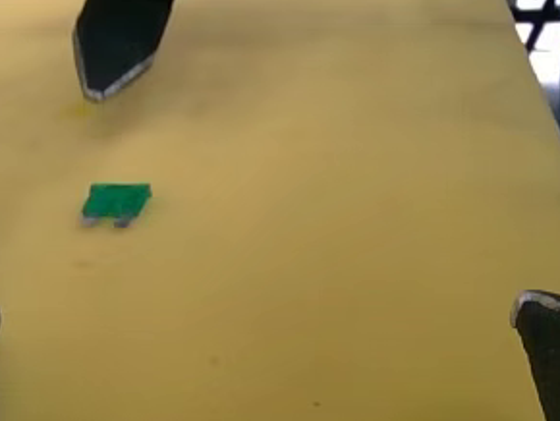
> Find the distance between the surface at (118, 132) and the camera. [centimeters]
Approximately 27.2 centimeters.
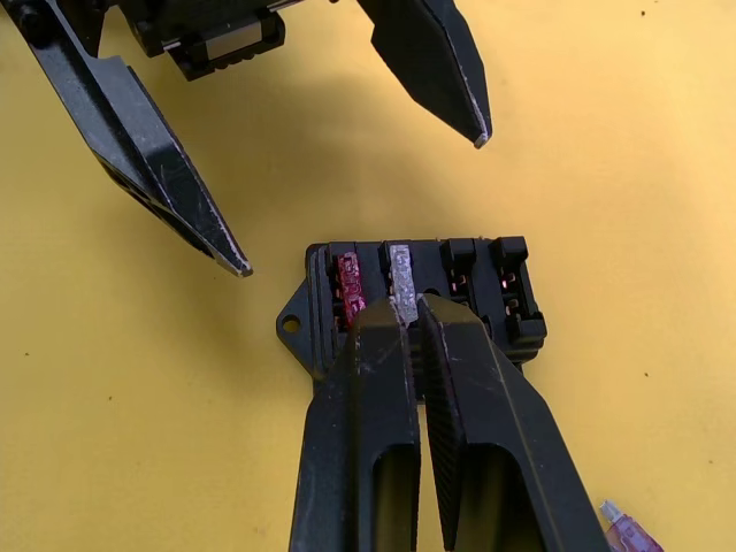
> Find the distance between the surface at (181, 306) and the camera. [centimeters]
Approximately 13.2 centimeters.
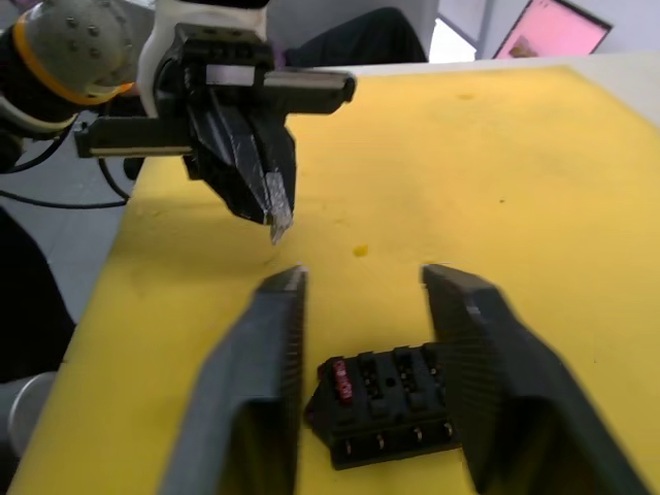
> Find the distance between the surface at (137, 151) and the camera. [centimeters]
Approximately 16.3 centimeters.
